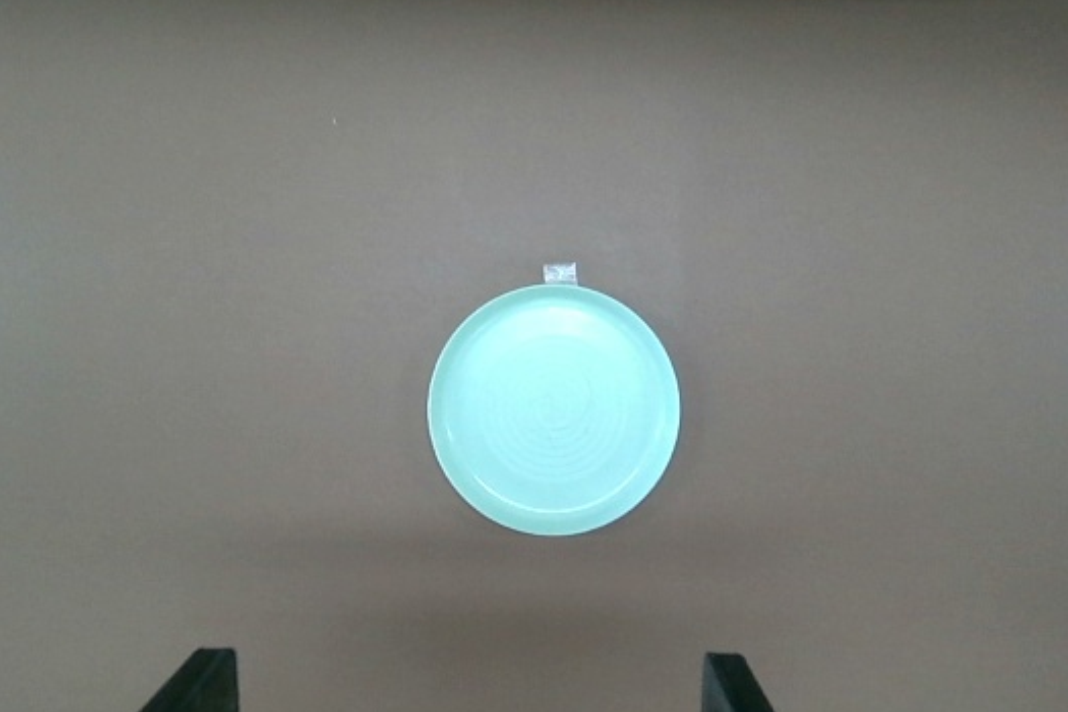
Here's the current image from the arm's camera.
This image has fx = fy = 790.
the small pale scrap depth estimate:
23.4 inches
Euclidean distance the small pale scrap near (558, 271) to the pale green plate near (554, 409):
4.1 inches
